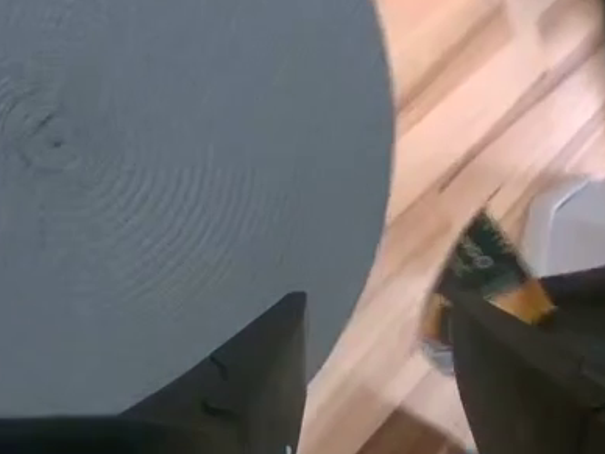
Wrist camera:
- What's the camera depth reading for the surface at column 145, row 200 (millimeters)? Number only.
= 233
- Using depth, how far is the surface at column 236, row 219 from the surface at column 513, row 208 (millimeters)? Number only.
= 248
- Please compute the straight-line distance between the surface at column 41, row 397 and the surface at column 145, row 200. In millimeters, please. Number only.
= 94
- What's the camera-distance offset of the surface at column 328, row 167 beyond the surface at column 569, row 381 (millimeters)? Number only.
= 221
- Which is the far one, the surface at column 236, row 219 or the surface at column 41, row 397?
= surface at column 236, row 219
